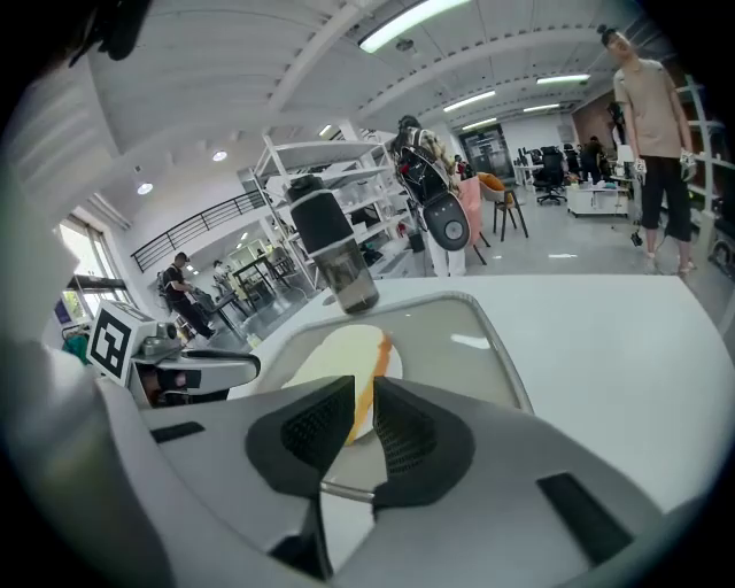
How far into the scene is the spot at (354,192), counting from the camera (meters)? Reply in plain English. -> Measured from the camera, the spot at (354,192) is 2.10 m away.
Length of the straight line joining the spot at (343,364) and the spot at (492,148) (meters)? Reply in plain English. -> Measured point to point, the spot at (343,364) and the spot at (492,148) are 5.81 m apart.
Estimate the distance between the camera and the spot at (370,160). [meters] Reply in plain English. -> The picture puts the spot at (370,160) at a depth of 2.74 m.
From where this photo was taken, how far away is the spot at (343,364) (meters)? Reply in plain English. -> The spot at (343,364) lies at roughly 0.17 m from the camera.
